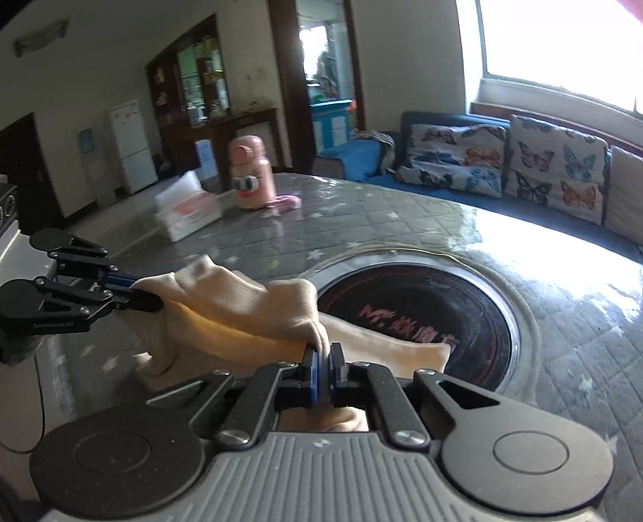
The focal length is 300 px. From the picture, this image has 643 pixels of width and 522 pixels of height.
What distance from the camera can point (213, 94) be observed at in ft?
9.668

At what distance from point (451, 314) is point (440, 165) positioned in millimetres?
1419

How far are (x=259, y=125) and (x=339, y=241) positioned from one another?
272.7 cm

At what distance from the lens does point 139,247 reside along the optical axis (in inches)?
21.79

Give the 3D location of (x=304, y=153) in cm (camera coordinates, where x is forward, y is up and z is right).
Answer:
(273.5, 122.4, -15.9)

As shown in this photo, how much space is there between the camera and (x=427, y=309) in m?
0.324

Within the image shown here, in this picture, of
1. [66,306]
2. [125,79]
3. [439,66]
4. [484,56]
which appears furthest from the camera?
[125,79]

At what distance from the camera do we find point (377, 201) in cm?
57.4

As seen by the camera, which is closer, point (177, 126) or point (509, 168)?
point (509, 168)

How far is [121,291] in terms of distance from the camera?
7.89 inches

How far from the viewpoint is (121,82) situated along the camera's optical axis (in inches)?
123.17

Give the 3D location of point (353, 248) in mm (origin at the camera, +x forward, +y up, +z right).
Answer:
(441, 46, 48)

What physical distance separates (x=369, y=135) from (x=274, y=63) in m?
1.381

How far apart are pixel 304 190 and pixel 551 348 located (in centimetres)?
58.7

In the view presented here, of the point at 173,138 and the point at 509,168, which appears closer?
the point at 509,168

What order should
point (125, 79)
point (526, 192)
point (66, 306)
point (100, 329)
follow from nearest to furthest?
point (66, 306)
point (100, 329)
point (526, 192)
point (125, 79)

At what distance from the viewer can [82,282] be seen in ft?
0.619

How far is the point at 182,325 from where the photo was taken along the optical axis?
0.187m

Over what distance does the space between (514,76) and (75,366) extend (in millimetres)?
2914

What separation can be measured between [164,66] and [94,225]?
8.498 feet

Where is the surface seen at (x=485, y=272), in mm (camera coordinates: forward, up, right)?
(358, 9, 220)

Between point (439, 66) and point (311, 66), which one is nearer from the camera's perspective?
point (439, 66)

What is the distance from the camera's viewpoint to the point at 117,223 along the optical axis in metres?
2.932
